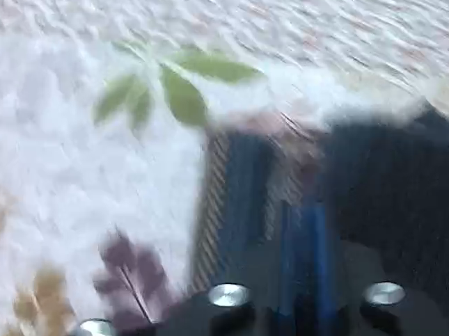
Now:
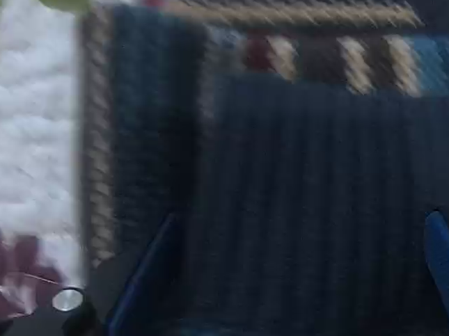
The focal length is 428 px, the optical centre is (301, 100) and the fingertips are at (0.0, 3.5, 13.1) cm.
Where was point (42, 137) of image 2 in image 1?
[170, 195]
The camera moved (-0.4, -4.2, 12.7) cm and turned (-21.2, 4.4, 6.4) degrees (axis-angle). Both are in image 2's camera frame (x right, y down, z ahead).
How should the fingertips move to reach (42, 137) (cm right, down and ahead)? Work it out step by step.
In image 1: (170, 195)
Lens distortion: too large to triangulate
Depth by eye ~ 14.8 cm
Right of the camera ~ -10.4 cm
Down from the camera ~ 1.5 cm
Offset = (right, down, depth) - fingertips = (-10.4, 1.5, 14.8) - (0.0, 3.5, 13.1) = (-10.4, -2.0, 1.7) cm
Between the fingers? no
